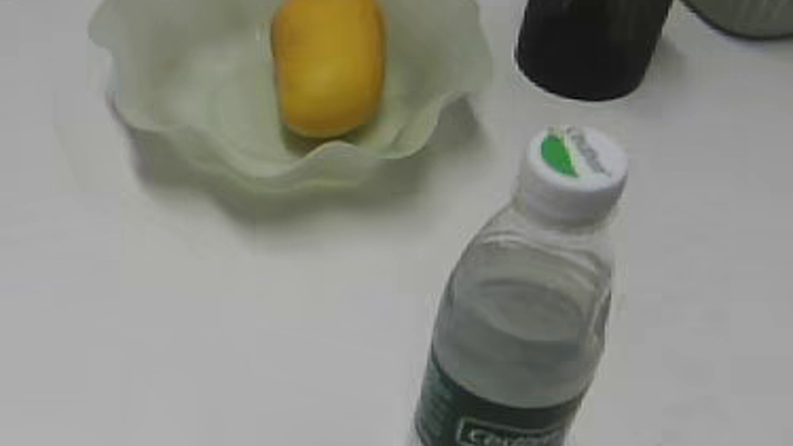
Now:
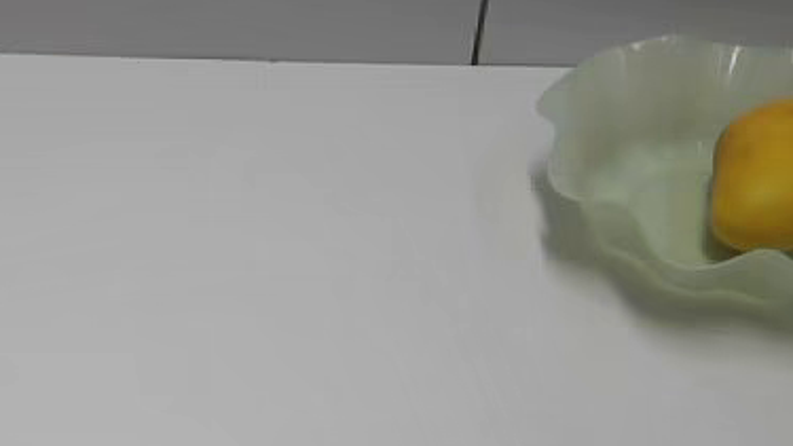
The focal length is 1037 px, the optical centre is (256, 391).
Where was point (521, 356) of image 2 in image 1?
[143, 295]
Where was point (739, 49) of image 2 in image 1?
out of view
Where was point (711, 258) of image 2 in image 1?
[292, 152]
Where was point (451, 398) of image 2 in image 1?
[86, 359]
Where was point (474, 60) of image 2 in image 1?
out of view
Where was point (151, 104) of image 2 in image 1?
out of view
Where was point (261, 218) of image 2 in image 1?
out of view
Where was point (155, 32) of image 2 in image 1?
out of view
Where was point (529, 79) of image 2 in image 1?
out of view
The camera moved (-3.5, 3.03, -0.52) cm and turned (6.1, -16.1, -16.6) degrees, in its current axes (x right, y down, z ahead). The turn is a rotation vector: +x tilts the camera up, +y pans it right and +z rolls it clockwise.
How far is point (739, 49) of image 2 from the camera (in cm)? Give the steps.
Match in image 1: out of view, so can't triangulate
Depth by eye ≈ 61.1 cm
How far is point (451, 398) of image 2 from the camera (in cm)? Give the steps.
Match in image 1: (86, 359)
Lens distortion: small
Corrected for the turn = (86, 359) rotated by (-6.1, 16.1, 16.6) degrees = (376, 464)
Shift in x = 376 - 451 = -75 px
Pixels from centre = 376 - 256 = 120 px
Depth = (focal length × move right - pixels from centre × move ahead) / shift = (1037 × (-3.5) - 120 × (-0.52)) / (-75) = (-3629.5 - (-62.4)) / (-75) = -3567.1 / (-75) = 47.6 cm
